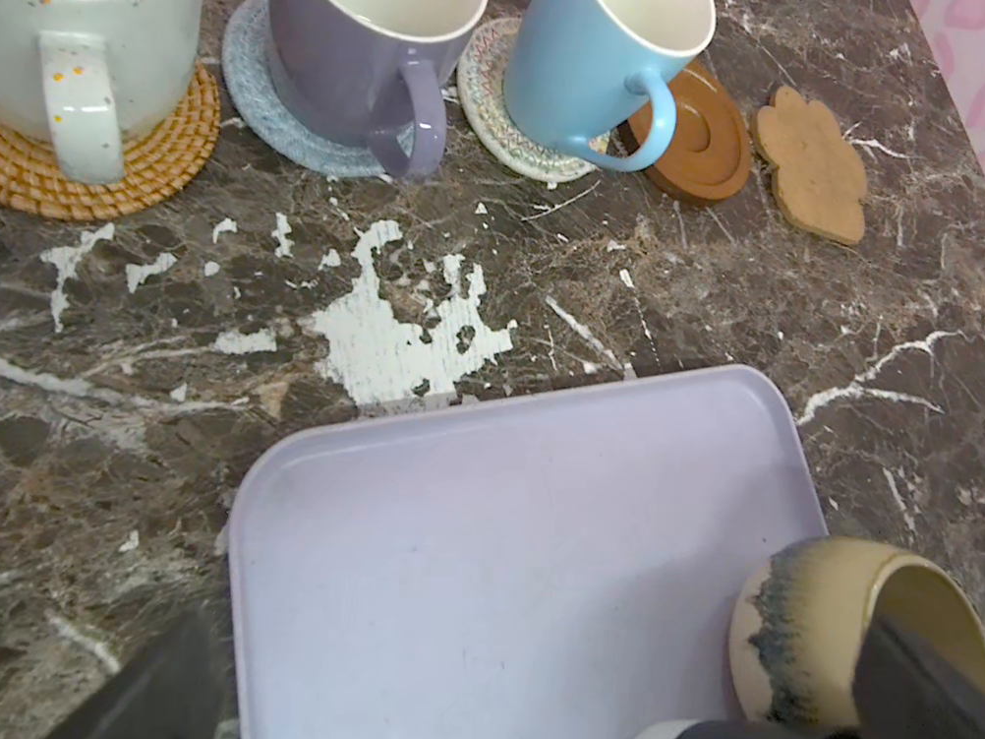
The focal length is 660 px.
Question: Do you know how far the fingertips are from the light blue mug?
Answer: 26.3 centimetres.

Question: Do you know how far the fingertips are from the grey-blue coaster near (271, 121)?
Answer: 27.9 centimetres.

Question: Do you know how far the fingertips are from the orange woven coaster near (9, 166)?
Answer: 27.6 centimetres.

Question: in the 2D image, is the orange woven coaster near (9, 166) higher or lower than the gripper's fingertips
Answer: Higher.

